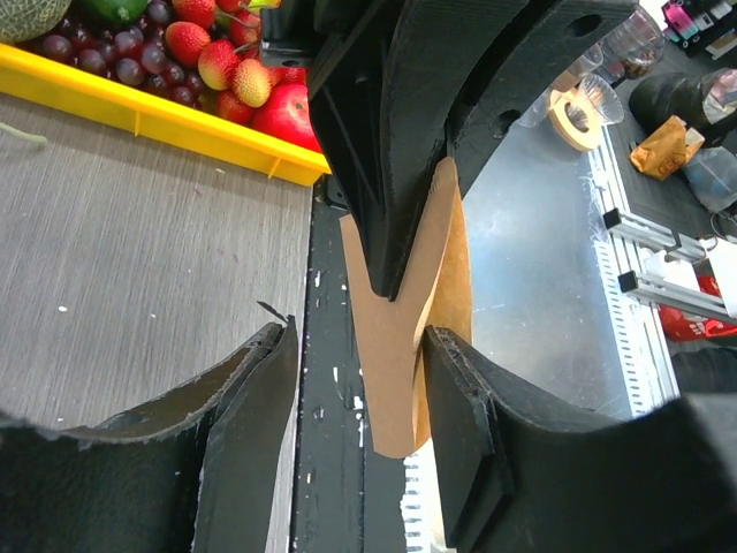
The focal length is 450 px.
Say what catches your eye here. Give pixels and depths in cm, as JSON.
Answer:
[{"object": "filter", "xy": [397, 334], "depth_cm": 17.5}]

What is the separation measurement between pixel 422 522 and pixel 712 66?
4852 mm

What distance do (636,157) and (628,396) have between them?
2680mm

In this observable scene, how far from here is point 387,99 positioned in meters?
0.110

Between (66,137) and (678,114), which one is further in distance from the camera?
(678,114)

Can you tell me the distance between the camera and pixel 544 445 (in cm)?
5.3

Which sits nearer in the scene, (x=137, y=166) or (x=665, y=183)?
(x=137, y=166)

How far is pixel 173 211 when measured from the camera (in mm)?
402

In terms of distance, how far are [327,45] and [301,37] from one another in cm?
1.8

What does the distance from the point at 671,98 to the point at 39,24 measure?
11.086 ft

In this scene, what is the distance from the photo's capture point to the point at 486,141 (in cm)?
13.2

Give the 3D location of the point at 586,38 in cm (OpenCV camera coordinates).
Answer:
(5.0, -5.5, 10.3)

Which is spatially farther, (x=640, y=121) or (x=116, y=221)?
(x=640, y=121)

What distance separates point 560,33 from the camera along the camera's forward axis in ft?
0.327

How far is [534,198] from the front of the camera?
0.671m

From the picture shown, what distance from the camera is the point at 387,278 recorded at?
0.167 metres

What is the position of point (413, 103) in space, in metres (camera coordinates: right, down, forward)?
(0.011, -0.044, 0.112)

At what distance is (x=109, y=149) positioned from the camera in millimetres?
395
